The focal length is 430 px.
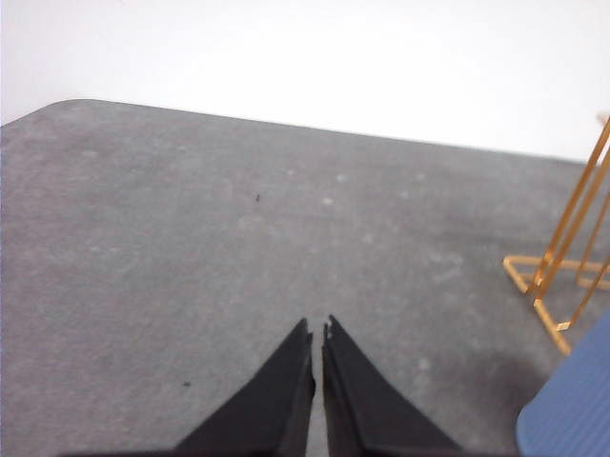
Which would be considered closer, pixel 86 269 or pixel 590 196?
pixel 590 196

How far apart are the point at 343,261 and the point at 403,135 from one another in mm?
400

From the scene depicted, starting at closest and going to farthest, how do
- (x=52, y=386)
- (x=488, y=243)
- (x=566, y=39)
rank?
(x=52, y=386) → (x=488, y=243) → (x=566, y=39)

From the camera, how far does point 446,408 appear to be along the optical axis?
10.38 inches

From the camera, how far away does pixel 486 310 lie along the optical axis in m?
0.352

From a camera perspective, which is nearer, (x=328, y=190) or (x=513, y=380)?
(x=513, y=380)

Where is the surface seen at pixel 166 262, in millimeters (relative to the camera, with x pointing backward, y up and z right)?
(-353, -28, -123)

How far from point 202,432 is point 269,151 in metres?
0.550

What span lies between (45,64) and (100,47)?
9.8cm

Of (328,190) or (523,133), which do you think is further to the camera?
(523,133)

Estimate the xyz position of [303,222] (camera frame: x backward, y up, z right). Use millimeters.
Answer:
(-439, 6, -14)

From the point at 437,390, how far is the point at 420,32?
0.541 meters

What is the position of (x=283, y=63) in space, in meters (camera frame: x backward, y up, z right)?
(-0.670, 0.254, -0.052)

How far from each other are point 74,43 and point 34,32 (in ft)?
0.200

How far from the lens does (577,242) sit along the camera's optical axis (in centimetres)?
48.0

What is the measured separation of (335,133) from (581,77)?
38.4cm

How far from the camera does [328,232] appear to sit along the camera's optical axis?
0.428 metres

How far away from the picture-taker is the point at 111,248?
361 millimetres

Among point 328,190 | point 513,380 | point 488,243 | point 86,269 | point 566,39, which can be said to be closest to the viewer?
point 513,380

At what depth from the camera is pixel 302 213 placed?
0.456 m

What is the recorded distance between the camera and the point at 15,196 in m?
0.413

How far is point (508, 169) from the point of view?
0.660 m

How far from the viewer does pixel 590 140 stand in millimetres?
713
